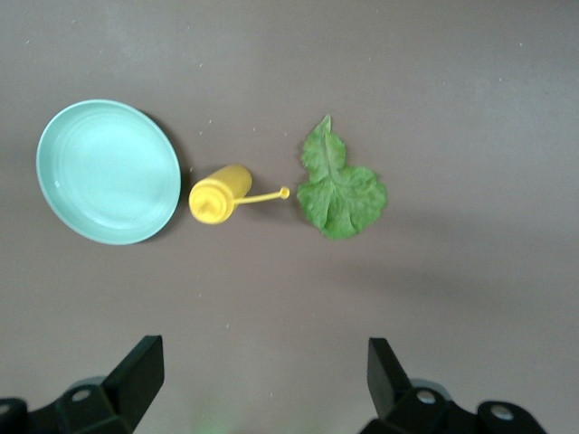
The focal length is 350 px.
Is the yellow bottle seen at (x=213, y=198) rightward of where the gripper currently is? no
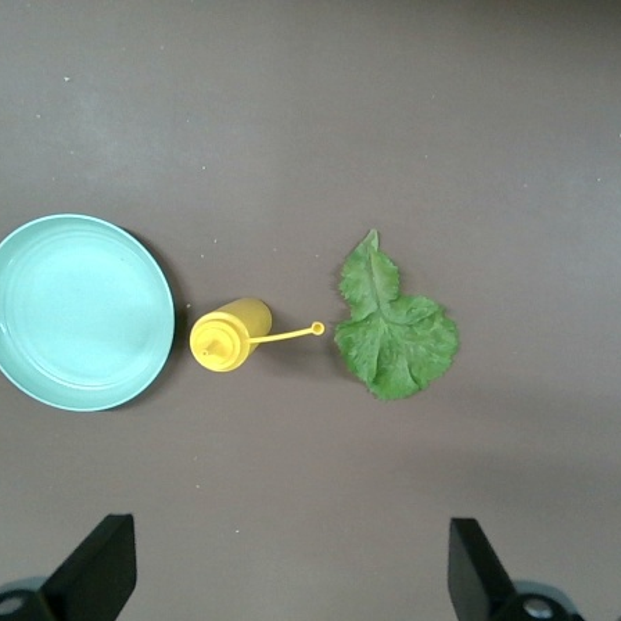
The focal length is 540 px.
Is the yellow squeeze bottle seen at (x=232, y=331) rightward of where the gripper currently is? no
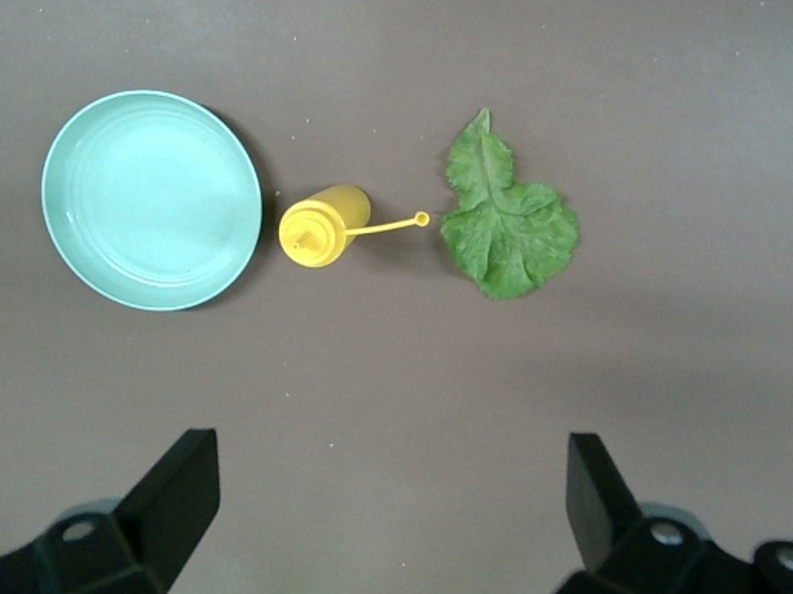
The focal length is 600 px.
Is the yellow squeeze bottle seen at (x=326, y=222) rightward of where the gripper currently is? no
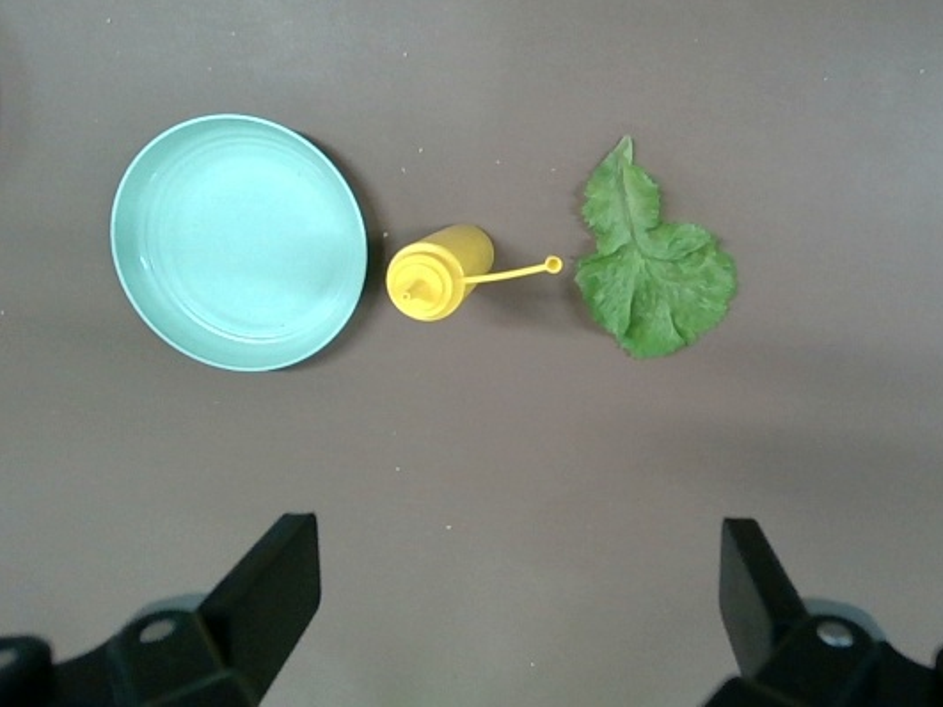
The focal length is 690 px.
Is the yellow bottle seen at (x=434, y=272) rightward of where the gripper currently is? no
